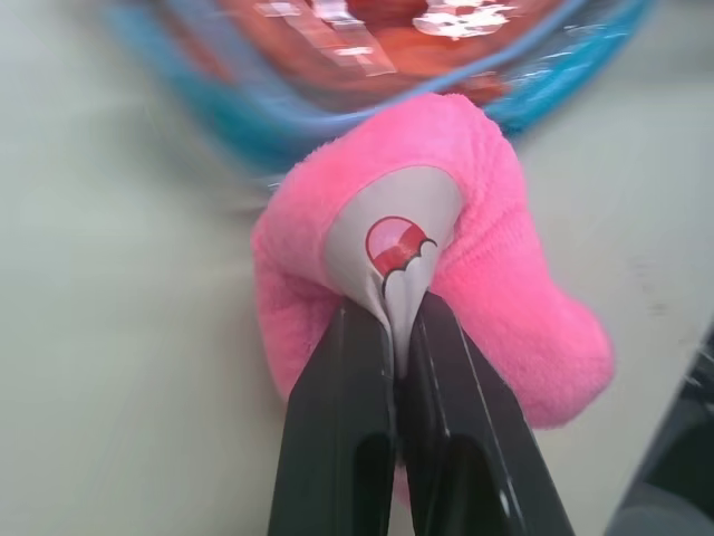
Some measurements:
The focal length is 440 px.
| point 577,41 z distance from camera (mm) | 177 |
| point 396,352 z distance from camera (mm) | 72 |
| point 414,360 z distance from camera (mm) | 68 |
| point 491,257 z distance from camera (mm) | 100 |
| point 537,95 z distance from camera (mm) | 168 |
